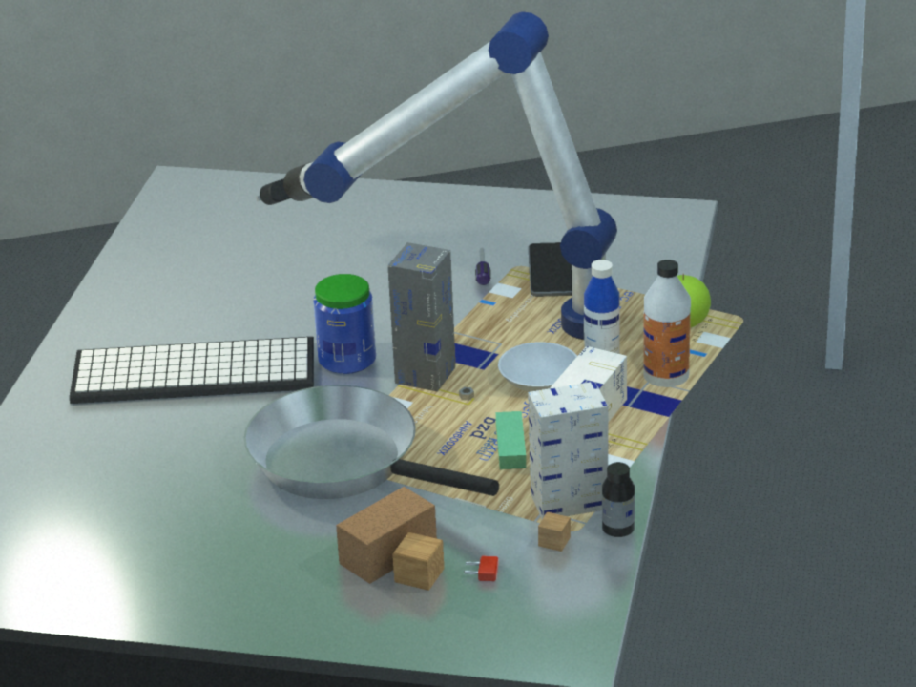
- i need the depth for point <583, 257>
In feet, please.
- The depth is 11.1 feet.
- i need the depth for the block located at <510, 440>
In feet, please.
- The depth is 10.5 feet.
- i need the depth for point <879, 369>
In feet, please.
- The depth is 16.2 feet.
- i need the depth for the keyboard located at <193, 369>
In feet, please.
- The depth is 11.2 feet.
- i need the depth for the box located at <568, 448>
In feet, please.
- The depth is 9.9 feet.
- i need the depth for the bottle located at <618, 501>
In feet, please.
- The depth is 9.9 feet.
- Estimate the real-world distance between the bottle located at <618, 501> and the box located at <568, 448>. In feet, please.
- Approximately 0.3 feet.
